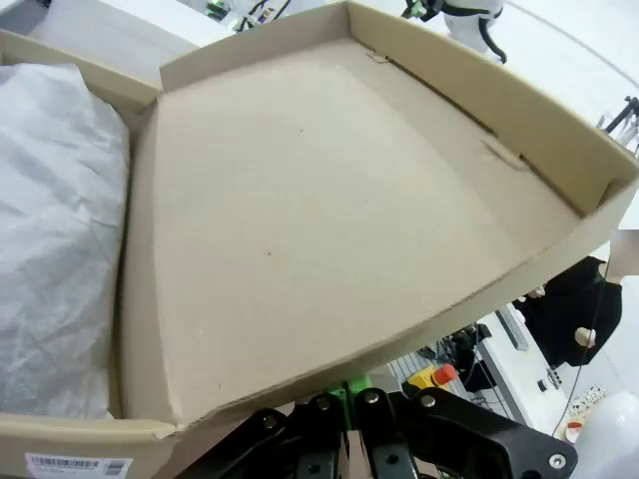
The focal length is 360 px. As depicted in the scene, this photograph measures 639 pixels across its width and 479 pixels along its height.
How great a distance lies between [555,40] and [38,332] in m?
3.292

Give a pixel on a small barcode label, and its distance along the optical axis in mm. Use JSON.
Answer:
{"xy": [78, 465], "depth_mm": 109}

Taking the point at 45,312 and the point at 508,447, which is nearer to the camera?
the point at 508,447

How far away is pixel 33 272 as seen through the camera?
0.495 feet

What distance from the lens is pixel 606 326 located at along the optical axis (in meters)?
1.278

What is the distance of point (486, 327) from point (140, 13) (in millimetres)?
1080

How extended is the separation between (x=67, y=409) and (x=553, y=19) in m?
3.469

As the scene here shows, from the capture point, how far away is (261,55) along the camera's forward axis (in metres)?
0.322

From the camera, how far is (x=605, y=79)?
185.9cm

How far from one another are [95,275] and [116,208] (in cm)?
6.2

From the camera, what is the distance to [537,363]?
1087mm

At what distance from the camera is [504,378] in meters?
0.860

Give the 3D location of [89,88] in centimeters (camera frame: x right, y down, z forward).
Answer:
(-22.8, -15.5, 28.2)

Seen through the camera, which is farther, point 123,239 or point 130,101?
point 130,101

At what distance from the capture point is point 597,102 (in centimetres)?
189.8

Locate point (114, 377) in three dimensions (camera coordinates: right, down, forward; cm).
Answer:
(-14.2, 9.0, 20.9)

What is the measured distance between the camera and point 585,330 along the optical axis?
1.311 meters

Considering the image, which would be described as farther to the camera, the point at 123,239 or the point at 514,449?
the point at 123,239
